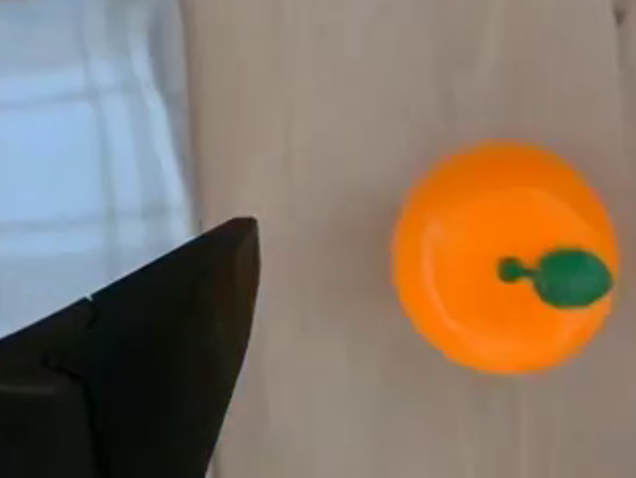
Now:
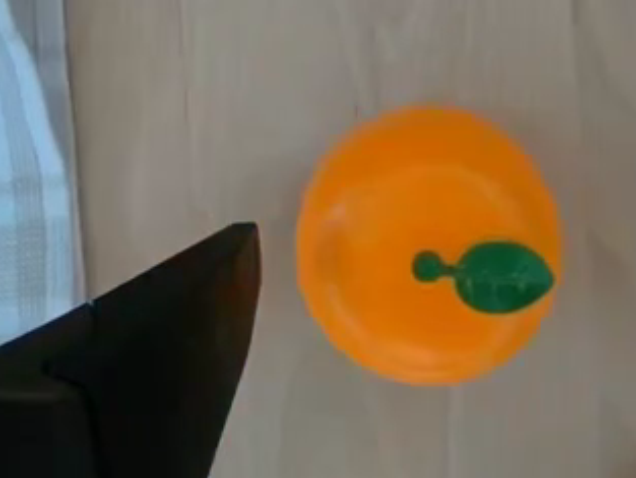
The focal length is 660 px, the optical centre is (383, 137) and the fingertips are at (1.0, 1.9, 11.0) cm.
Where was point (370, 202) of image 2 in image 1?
[458, 217]
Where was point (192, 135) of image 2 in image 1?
[292, 167]
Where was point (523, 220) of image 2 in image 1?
[586, 231]
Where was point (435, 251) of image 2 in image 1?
[516, 256]
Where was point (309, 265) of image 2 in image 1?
[407, 271]
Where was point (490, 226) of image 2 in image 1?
[560, 236]
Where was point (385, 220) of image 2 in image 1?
[472, 232]
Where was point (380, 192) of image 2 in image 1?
[467, 210]
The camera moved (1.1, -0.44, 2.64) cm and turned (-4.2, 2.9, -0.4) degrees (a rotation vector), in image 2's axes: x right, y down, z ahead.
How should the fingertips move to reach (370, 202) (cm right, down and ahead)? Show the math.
Match in image 1: (458, 217)
Lens distortion: small
With the camera's turn undone = (458, 217) rotated by (4.2, -2.9, 0.4) degrees = (424, 168)
Disparity in x = 424 − 370 = 54 px
Pixels from centre = 424 − 383 = 41 px
Depth = (focal length × move right − pixels from centre × move ahead) / disparity = (660 × 1.1 − 41 × 2.64) / 54 = (726 − 108.24) / 54 = 617.76 / 54 = 11.4 cm
Right of the camera = (x − centre x) × depth / focal length = (370 − 383) × 11.4 / 660 = -0.2 cm
Down from the camera = (y − centre y) × depth / focal length = (202 − 137) × 11.4 / 660 = 1.1 cm
From the fingertips = (right, down, depth) − fingertips = (-0.2, 1.1, 11.4) − (1.0, 1.9, 11.0) = (-1.2, -0.8, 0.4) cm
Between the fingers? maybe
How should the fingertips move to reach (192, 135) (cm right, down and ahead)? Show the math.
Match in image 1: (292, 167)
Lens distortion: small
With the camera's turn undone = (292, 167) rotated by (4.2, -2.9, 0.4) degrees = (258, 118)
Disparity in x = 258 − 192 = 66 px
Pixels from centre = 258 − 383 = -125 px
Depth = (focal length × move right − pixels from centre × move ahead) / disparity = (660 × 1.1 − (-125) × 2.64) / 66 = (726 − (-330)) / 66 = 1056 / 66 = 16.0 cm
Right of the camera = (x − centre x) × depth / focal length = (192 − 383) × 16.0 / 660 = -4.6 cm
Down from the camera = (y − centre y) × depth / focal length = (135 − 137) × 16.0 / 660 = 0.0 cm
From the fingertips = (right, down, depth) − fingertips = (-4.6, 0.0, 16.0) − (1.0, 1.9, 11.0) = (-5.6, -1.9, 5.0) cm
Between the fingers? no
